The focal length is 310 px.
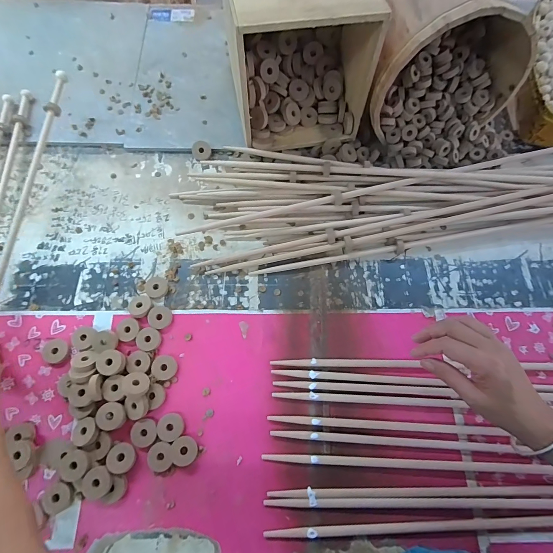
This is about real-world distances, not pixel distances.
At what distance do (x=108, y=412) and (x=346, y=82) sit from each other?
64.0 cm

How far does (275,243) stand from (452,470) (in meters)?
0.414

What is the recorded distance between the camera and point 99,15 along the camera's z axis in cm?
68.5

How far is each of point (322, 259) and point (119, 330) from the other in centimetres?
33.7

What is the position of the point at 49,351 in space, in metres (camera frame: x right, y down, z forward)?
(-0.334, 0.111, 0.456)

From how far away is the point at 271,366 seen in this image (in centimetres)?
45.9

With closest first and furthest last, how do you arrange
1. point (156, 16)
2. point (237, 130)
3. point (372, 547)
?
point (372, 547) → point (237, 130) → point (156, 16)

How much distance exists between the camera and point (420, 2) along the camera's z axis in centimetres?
43.0

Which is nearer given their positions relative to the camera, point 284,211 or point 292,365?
point 292,365

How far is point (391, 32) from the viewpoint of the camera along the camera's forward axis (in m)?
0.454

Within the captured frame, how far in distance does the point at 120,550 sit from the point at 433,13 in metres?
0.804

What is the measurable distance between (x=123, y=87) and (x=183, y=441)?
2.171ft

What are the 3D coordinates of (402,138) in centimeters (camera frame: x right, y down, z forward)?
(21.8, -23.9, 53.7)

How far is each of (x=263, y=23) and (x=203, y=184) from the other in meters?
0.265

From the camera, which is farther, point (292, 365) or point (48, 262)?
point (48, 262)

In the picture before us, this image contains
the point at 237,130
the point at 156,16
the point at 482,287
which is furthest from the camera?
the point at 156,16

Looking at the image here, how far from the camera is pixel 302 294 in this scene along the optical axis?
19.84 inches

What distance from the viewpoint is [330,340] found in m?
0.476

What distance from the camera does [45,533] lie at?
0.390 meters

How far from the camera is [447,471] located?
41.8 cm

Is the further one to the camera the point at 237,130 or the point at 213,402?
the point at 237,130

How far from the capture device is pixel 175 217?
0.546m

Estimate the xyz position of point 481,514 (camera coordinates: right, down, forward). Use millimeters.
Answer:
(264, 307, 399)
